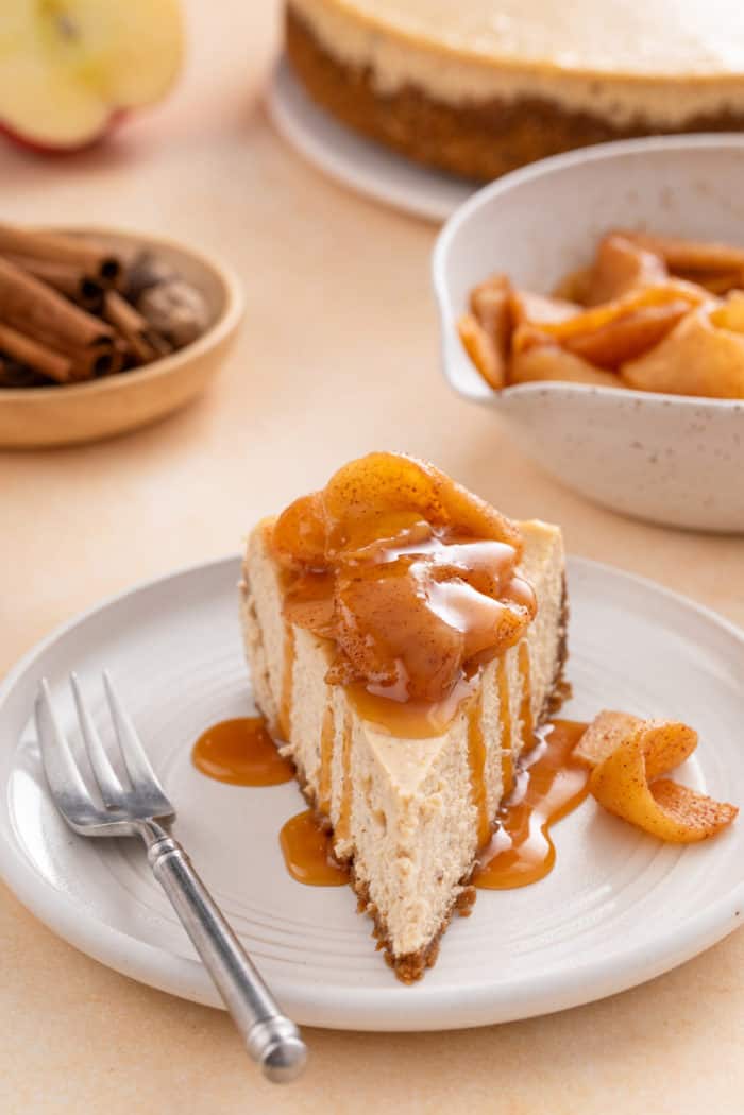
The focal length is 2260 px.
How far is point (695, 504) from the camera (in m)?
0.66
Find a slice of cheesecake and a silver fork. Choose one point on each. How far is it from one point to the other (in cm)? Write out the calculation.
Slice of cheesecake: at (406, 676), depth ~ 50.6 cm
Silver fork: at (165, 865), depth ~ 50.4 cm
Difference in the image plane ~ 6.8 cm
Depth difference = 50.6 - 50.4 = 0.2 cm
Distance = sqrt(difference in the image plane**2 + depth difference**2) = sqrt(6.8**2 + 0.2**2) = 6.8 cm
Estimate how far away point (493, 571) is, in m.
0.53
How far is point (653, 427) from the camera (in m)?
0.63
